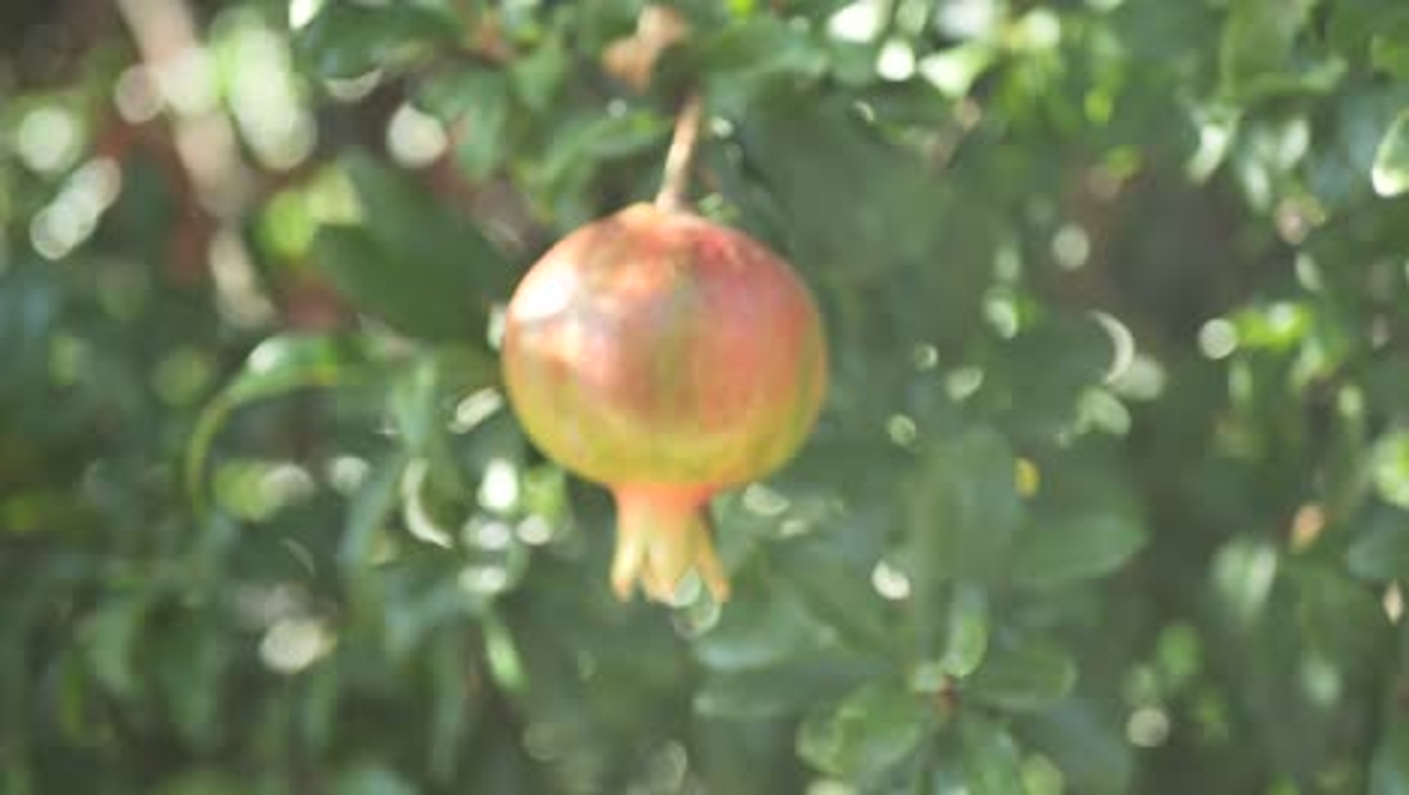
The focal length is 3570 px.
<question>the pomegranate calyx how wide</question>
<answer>28 millimetres</answer>
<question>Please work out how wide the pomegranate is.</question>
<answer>74 millimetres</answer>
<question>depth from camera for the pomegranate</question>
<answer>827 millimetres</answer>
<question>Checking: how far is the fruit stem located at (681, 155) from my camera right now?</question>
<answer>892 millimetres</answer>
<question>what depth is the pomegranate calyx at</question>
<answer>858 millimetres</answer>
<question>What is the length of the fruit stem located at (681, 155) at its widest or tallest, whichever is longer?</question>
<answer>30 millimetres</answer>
